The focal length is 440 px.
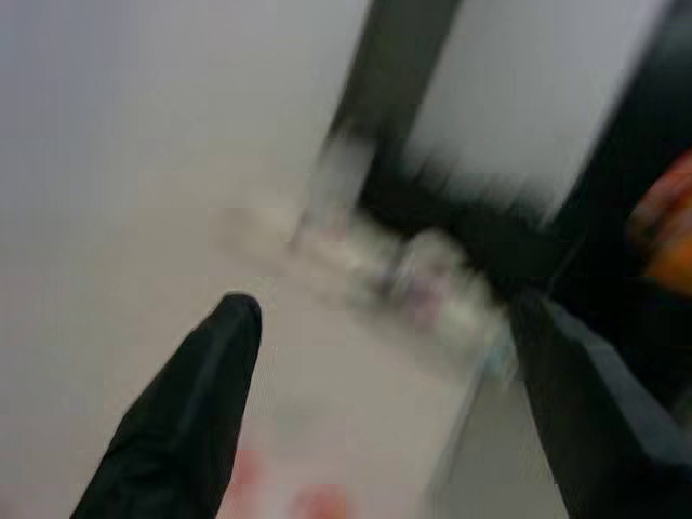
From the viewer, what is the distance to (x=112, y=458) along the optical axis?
0.235ft

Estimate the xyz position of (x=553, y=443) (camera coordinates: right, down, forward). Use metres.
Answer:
(0.037, 0.033, 0.079)

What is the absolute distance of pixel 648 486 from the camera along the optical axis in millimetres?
62

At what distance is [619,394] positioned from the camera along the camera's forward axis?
6.8 centimetres

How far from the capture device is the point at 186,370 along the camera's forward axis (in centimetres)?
7.3

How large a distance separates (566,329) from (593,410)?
0.015 meters

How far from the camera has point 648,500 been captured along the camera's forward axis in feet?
0.204

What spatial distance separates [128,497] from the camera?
6.8 centimetres

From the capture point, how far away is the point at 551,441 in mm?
80

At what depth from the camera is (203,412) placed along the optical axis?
0.072 metres

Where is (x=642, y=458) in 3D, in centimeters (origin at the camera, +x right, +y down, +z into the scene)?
(4.2, 2.8, 6.2)

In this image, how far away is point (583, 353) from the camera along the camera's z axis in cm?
7.5

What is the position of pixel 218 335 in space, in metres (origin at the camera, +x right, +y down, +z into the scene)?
(-0.024, 0.014, 0.082)
